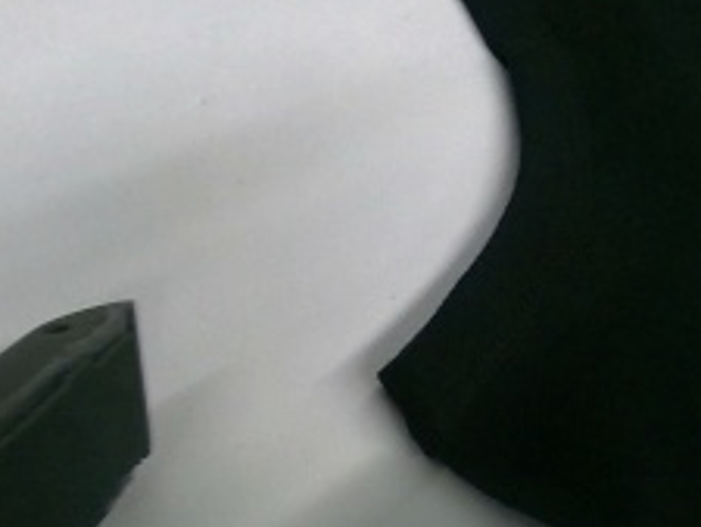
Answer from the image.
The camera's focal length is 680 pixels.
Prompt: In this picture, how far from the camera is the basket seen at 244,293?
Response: I'd need a view that shows the basket, and this one doesn't.

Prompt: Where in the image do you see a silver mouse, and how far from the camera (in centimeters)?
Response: No silver mouse in view, so I can't say.

